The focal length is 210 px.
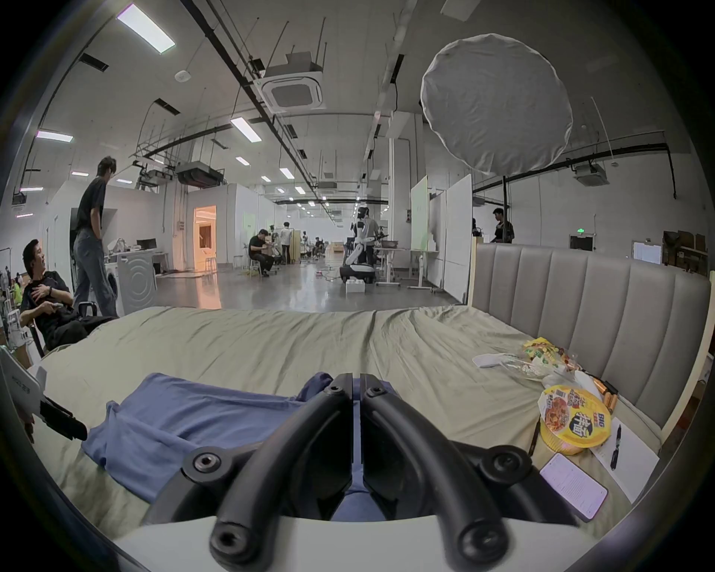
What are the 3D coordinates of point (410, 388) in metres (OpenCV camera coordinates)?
(0.123, 0.236, 0.445)

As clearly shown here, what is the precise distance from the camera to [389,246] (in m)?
4.085

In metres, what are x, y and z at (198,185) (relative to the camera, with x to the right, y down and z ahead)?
(-5.409, -3.440, 5.311)

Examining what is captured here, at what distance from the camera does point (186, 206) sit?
5601mm

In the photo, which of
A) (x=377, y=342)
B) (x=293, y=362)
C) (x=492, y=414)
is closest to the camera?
(x=492, y=414)

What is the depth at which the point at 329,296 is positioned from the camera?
11.014 feet

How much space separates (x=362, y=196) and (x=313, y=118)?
3.260 metres

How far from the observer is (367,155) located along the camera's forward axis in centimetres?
638.3

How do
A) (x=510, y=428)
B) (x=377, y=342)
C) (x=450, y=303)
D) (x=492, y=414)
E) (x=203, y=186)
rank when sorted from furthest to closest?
(x=203, y=186), (x=450, y=303), (x=377, y=342), (x=492, y=414), (x=510, y=428)

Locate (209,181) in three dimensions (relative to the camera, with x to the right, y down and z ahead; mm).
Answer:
(-5002, -3538, 5412)

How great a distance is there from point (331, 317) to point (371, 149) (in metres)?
7.185

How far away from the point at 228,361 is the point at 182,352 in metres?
0.195

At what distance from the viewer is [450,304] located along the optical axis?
2.829 metres

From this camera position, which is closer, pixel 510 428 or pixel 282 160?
pixel 510 428

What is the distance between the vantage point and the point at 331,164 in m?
7.102

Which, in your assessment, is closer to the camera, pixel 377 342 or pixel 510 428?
pixel 510 428

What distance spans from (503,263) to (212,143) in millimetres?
8152

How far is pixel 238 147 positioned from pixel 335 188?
3.868 m

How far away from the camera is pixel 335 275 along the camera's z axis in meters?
4.931

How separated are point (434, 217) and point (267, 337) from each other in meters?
3.859

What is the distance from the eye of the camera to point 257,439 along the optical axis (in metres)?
0.271

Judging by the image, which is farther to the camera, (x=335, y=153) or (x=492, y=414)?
(x=335, y=153)

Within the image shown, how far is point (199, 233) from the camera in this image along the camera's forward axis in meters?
6.030
